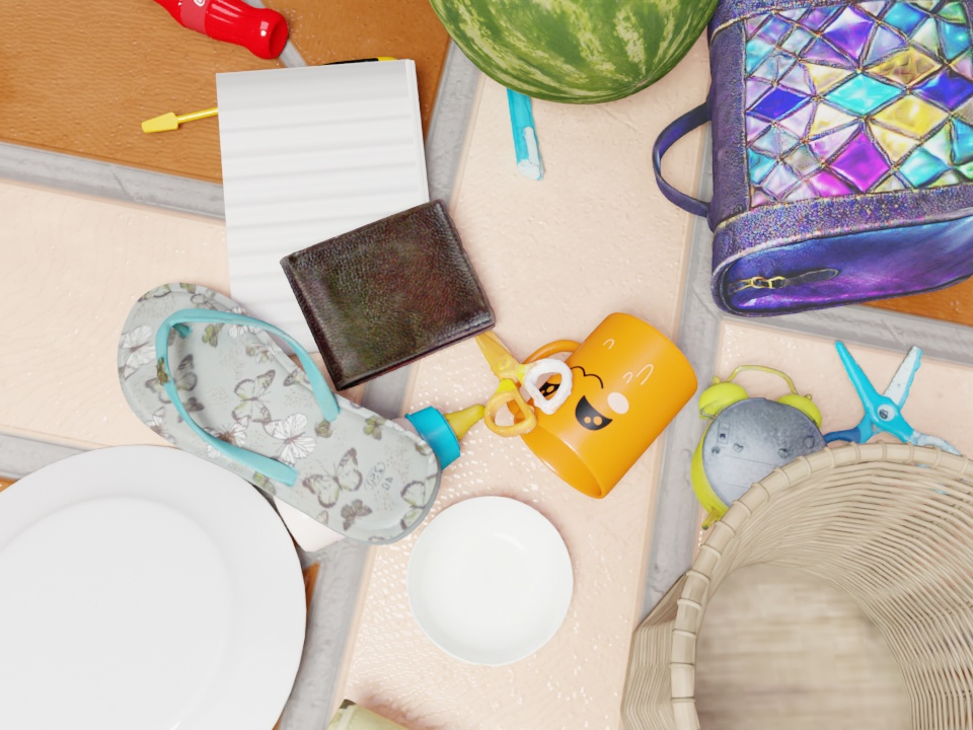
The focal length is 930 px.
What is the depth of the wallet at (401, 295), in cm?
63.3
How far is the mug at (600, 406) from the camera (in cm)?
61.5
